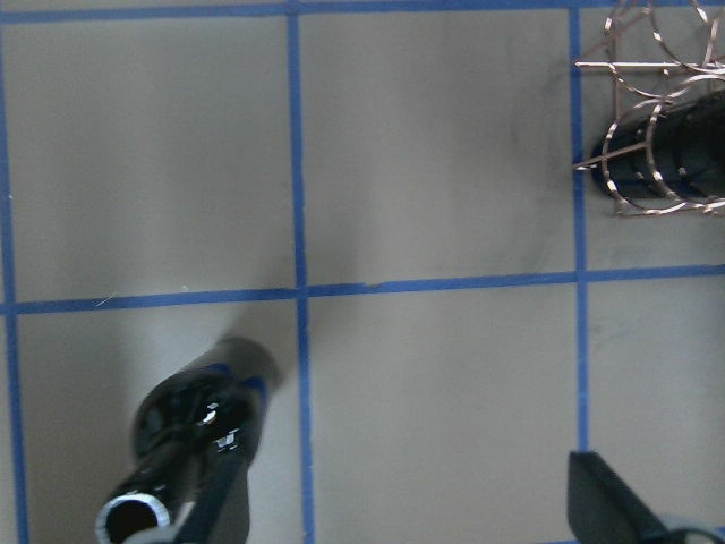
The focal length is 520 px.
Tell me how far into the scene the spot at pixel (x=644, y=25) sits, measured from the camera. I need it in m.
0.457 m.
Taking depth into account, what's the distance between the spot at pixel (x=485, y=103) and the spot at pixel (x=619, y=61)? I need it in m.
0.124 m.
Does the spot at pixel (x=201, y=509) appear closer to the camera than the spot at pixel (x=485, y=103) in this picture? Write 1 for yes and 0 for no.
1
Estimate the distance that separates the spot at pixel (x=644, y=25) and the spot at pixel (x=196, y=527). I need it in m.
0.519 m.
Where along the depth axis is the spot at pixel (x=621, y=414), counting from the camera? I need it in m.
0.468 m.
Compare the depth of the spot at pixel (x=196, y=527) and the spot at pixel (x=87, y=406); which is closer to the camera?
The spot at pixel (x=196, y=527).
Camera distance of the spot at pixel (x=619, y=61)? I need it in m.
0.456 m.
